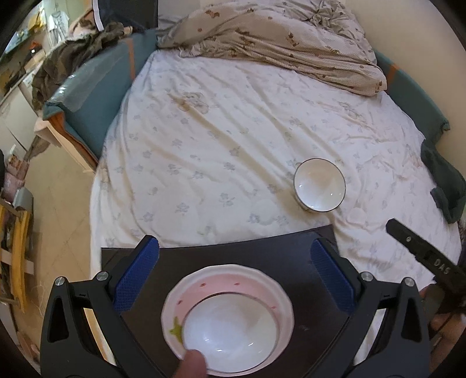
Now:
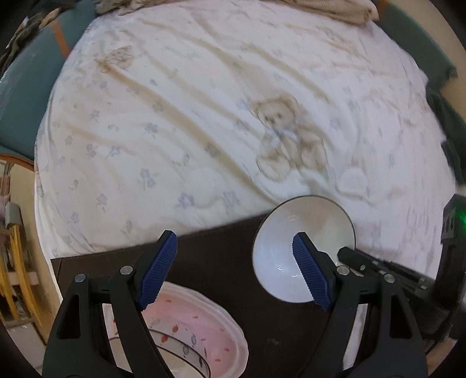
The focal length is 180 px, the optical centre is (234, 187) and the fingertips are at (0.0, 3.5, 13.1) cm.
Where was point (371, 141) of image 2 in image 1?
[370, 191]
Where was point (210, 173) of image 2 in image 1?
[270, 203]
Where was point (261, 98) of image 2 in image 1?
[303, 160]
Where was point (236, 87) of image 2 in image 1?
[287, 149]
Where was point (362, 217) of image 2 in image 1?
[363, 239]
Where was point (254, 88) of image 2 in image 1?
[298, 153]
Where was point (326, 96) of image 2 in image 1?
[343, 160]
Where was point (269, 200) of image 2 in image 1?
[306, 224]
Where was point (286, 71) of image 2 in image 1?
[319, 142]
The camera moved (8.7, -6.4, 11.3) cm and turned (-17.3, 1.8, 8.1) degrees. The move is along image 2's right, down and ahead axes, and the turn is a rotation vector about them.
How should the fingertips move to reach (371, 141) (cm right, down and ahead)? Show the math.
Same point in image 1: (370, 191)
Lens distortion: too large to triangulate
Depth by eye ≈ 22.5 cm
Right of the camera ≈ 22.6 cm
Down from the camera ≈ -7.5 cm
Offset = (right, down, depth) - fingertips = (22.6, -7.5, 22.5) - (0.0, 3.5, 13.1) = (22.6, -11.0, 9.4) cm
Between the fingers? no
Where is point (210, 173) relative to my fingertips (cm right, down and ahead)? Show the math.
Same point in image 1: (270, 203)
Lens distortion: small
Corrected for the turn = (270, 203) rotated by (17.3, -1.8, -8.1) degrees = (263, 143)
Disparity in x = 263 - 210 = 53 px
Pixels from centre = 263 - 234 = 29 px
Depth = (focal length * move right - pixels from centre * move ahead) / disparity = (180 * 8.7 - 29 * 11.3) / 53 = (1566 - 327.7) / 53 = 1238.3 / 53 = 23.4 cm
Right of the camera = (x - centre x) * depth / focal length = (210 - 234) * 23.4 / 180 = -3.1 cm
Down from the camera = (y - centre y) * depth / focal length = (173 - 187) * 23.4 / 180 = -1.8 cm
Offset = (right, down, depth) - fingertips = (-3.1, -1.8, 23.4) - (0.0, 3.5, 13.1) = (-3.1, -5.3, 10.3) cm
Between the fingers? no
